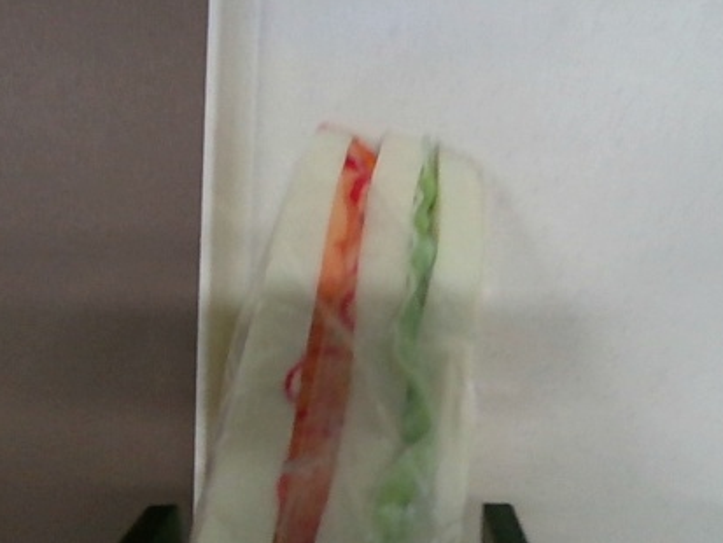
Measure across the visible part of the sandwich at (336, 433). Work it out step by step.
Actual span ≈ 5.5 cm
Edge pixels: (222, 408), (468, 463)
Span in the image = √((468 − 222)² + (463 − 408)²) = 252 px
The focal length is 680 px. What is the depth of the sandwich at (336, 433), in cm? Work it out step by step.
Depth = focal length × actual span ÷ span in the image = 680 × 5.5 ÷ 252 = 14.8 cm
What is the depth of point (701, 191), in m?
0.18
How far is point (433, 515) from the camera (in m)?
0.14
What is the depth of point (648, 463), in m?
0.19
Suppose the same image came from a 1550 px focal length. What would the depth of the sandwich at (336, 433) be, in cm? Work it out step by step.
Depth = focal length × actual span ÷ span in the image = 1550 × 5.5 ÷ 252 = 33.8 cm
